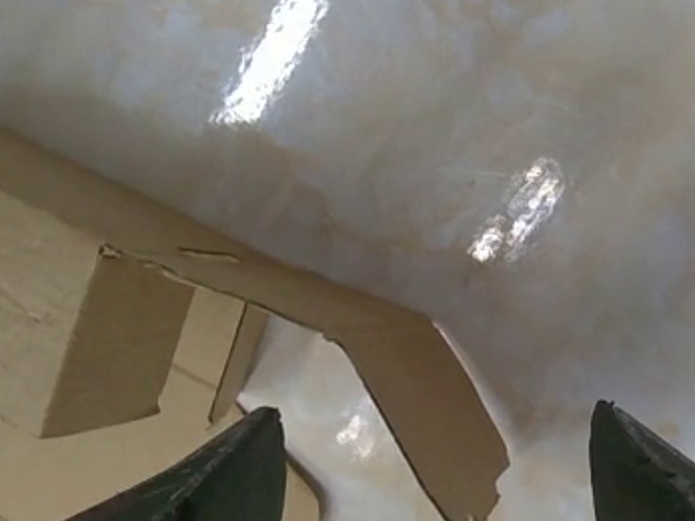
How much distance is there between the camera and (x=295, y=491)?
26.4cm

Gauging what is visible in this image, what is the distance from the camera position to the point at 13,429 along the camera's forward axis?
1.021ft

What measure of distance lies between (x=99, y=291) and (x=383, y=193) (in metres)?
0.10

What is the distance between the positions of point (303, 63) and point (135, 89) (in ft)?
0.21

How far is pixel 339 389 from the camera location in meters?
0.26

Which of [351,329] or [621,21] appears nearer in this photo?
[351,329]

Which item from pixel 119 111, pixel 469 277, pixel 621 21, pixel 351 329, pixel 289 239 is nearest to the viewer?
pixel 351 329

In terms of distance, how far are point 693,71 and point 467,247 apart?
82mm

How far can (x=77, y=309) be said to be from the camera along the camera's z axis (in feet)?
0.60

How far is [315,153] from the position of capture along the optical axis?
25.8 centimetres

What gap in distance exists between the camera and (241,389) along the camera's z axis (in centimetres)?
27.4

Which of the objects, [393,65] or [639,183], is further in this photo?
[393,65]

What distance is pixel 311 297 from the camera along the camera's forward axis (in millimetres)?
208

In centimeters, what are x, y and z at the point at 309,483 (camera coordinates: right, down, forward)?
(-1.3, 7.6, 26.6)

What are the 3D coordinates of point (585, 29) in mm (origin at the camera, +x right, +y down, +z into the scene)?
(68, -66, 222)

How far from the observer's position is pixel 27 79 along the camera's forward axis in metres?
0.30

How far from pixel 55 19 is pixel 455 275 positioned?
16.7 cm

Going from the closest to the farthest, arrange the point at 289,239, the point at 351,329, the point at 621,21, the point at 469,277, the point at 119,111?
1. the point at 351,329
2. the point at 621,21
3. the point at 469,277
4. the point at 289,239
5. the point at 119,111

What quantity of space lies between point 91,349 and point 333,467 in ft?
0.33

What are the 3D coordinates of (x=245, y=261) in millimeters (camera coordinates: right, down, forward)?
(-28, 1, 228)

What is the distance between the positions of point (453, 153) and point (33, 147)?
14.5cm

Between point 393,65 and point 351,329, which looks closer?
point 351,329

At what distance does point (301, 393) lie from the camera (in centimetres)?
26.5
